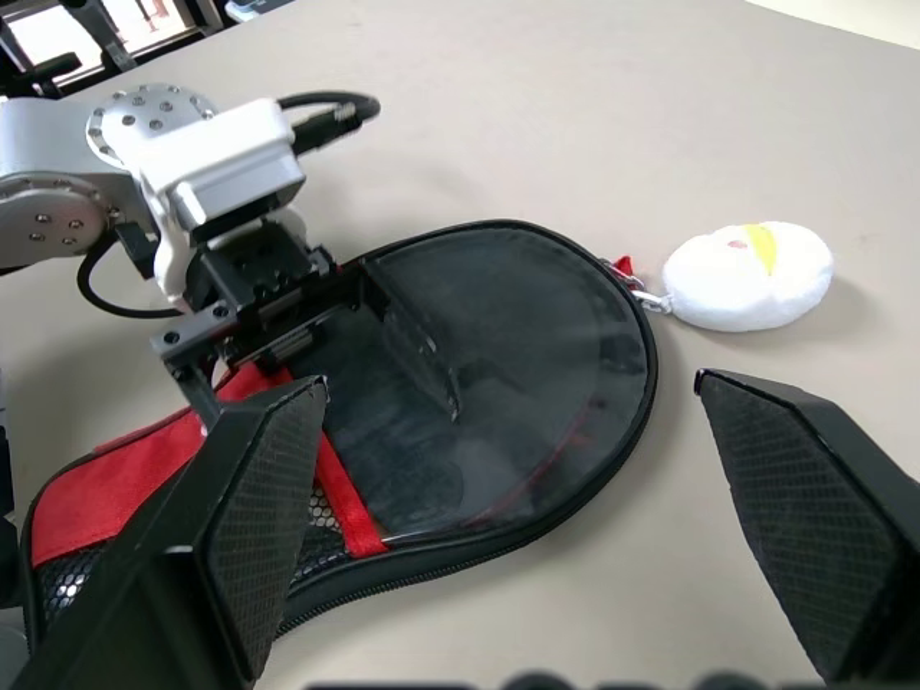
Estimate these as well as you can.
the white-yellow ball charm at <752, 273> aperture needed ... 4.8 cm
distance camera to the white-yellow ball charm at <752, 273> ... 24.5 cm
